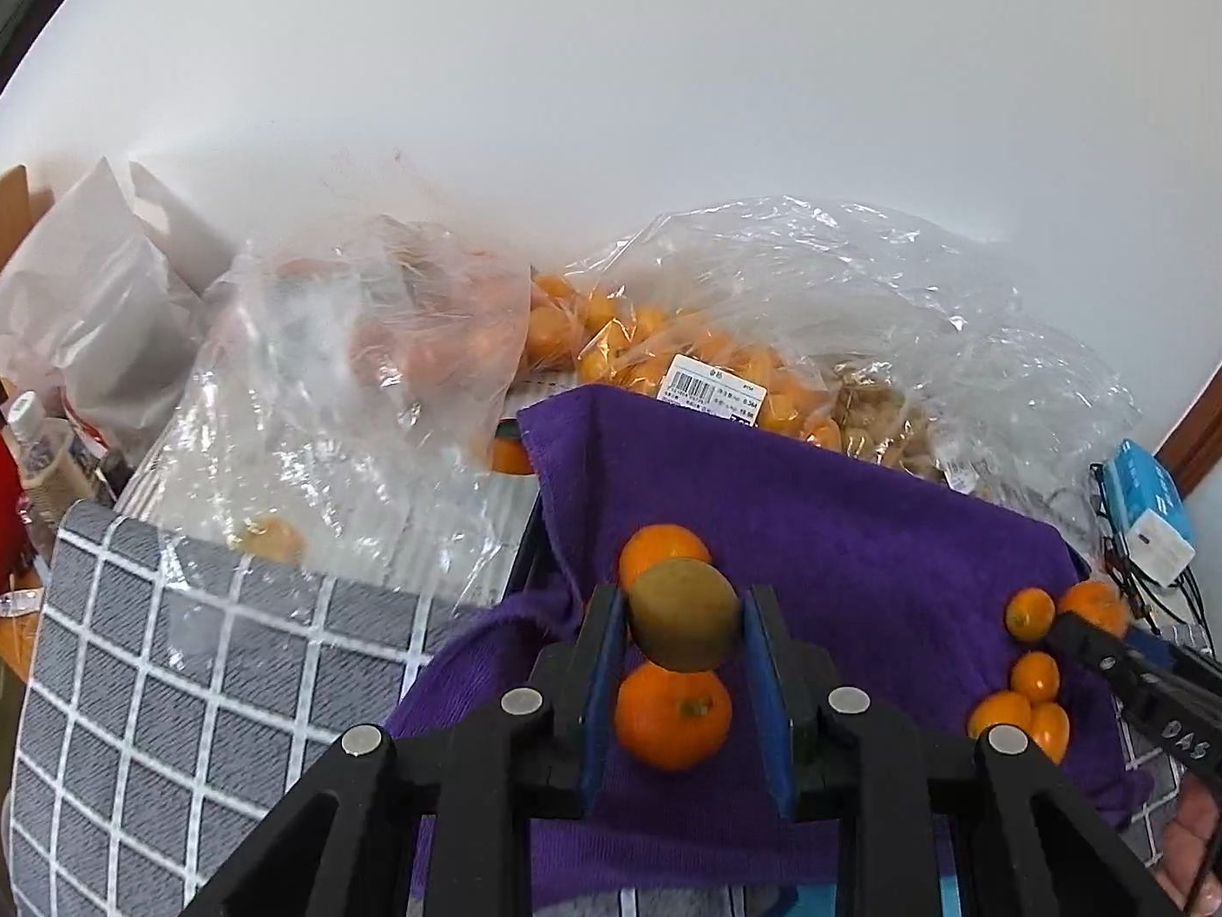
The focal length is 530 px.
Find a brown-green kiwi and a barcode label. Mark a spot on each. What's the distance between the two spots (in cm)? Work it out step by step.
Brown-green kiwi: pixel (685, 615), depth ~ 11.1 cm
Barcode label: pixel (713, 392), depth ~ 30.0 cm
Offset across the image ~ 7.5 cm
Depth offset = 30.0 - 11.1 = 18.9 cm
Total distance = sqrt(offset across the image**2 + depth offset**2) = sqrt(7.5**2 + 18.9**2) = 20.3 cm
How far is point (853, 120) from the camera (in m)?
0.28
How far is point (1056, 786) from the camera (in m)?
0.05
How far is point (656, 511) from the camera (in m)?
0.26
